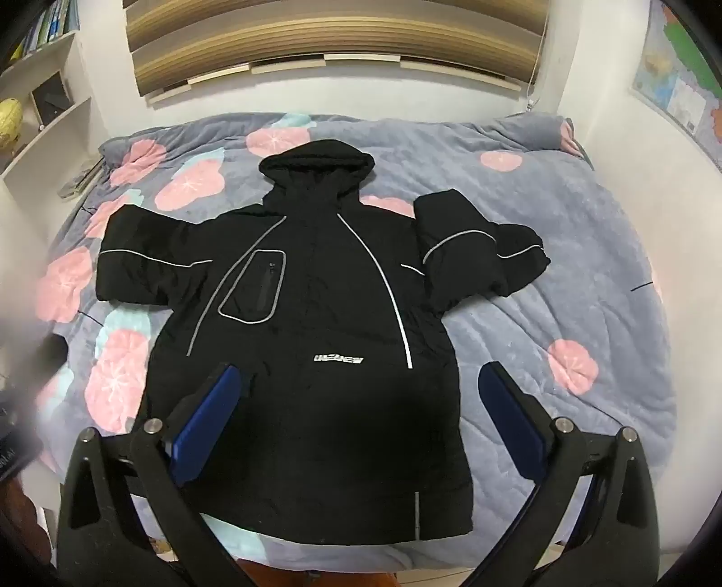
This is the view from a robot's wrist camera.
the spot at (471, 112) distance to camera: 30 in.
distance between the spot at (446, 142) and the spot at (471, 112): 9 in.
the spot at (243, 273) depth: 19 in.
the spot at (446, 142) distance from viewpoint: 28 in.
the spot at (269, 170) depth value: 24 in.
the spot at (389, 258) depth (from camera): 20 in.
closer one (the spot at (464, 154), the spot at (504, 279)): The spot at (504, 279).
